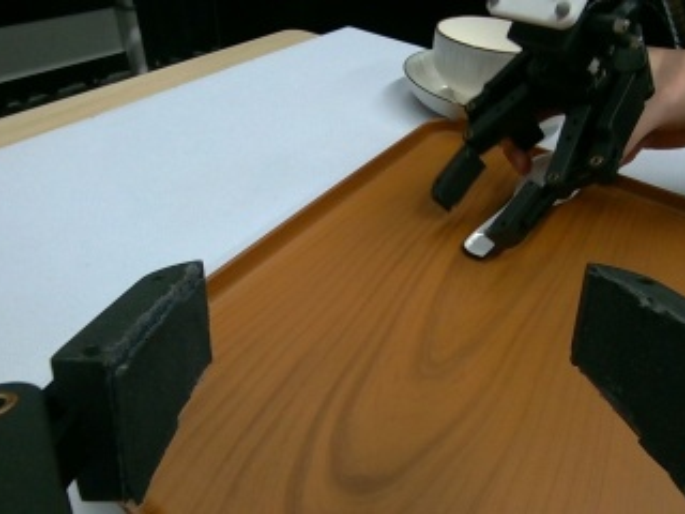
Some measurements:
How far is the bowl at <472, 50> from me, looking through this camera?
About 40.0 centimeters.
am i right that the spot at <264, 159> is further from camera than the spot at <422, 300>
Yep.
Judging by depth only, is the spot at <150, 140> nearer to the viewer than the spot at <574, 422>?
Nope.
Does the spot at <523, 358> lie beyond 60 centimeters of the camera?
Nope.
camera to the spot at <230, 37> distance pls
About 197.0 centimeters.
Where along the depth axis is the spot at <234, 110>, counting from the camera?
About 42.8 centimeters.
